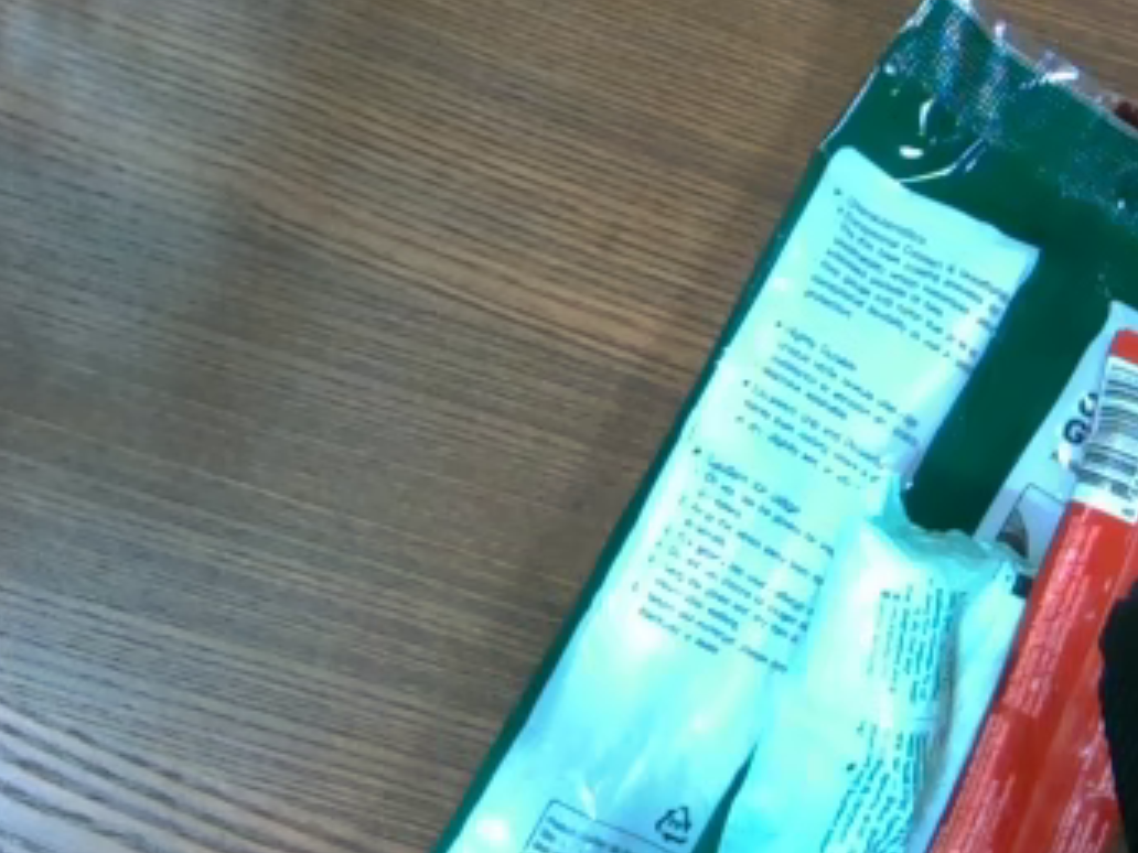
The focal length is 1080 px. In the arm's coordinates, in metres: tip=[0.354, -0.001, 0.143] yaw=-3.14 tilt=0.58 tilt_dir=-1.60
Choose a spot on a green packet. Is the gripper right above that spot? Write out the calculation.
Green packet: pixel (1010, 226)
Where the gripper would land: (531, 498)
Offset right in the image ≈ 0.108 m
Offset up in the image ≈ 0.063 m
Image right, in the arm's axes = (cos(yaw), sin(yaw)) = (cos(-3.14), sin(-3.14)) = (-1.000, -0.002)
Image up, in the arm's axes = (-sin(yaw), cos(yaw)) = (0.002, -1.000)
Move = offset right × image right + offset up × image up = 0.108 × (-1.000, -0.002) + 0.063 × (0.002, -1.000) = (-0.108, -0.063) m
Goal = tip + move = (0.354, -0.001) + (-0.108, -0.063) = (0.246, -0.064) m
Length of the move = √((-0.108)² + (-0.063)²) = 0.125 m
Lined up (within 0.02 m)? 0.125 ≥ 0.02, so no
